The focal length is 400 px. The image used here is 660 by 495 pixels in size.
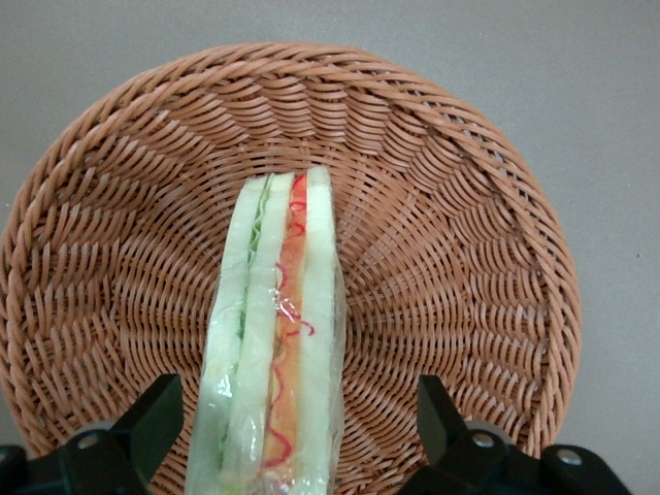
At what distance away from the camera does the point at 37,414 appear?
21.1 centimetres

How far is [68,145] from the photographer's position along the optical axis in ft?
0.596

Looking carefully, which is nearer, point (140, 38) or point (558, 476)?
point (558, 476)

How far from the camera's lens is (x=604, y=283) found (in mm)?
252

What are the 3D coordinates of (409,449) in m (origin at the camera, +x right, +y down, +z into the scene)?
(0.050, 0.126, 0.257)

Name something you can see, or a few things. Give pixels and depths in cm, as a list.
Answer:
- basket [443, 236]: 23.3 cm
- sandwich [278, 341]: 15.4 cm

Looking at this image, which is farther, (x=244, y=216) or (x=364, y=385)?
(x=364, y=385)

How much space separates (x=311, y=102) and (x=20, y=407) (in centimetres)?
21.4

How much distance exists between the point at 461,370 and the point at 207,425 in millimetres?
164

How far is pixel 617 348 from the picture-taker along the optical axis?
26.0 centimetres

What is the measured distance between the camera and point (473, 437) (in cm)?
10.5

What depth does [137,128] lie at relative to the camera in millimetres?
185

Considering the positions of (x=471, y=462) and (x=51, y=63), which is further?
(x=51, y=63)

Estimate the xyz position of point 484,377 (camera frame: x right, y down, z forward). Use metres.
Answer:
(0.089, 0.074, 0.235)

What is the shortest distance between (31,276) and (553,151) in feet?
0.962

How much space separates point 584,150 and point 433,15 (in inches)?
4.64

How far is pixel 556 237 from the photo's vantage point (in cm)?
18.4

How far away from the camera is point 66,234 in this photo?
0.203 meters
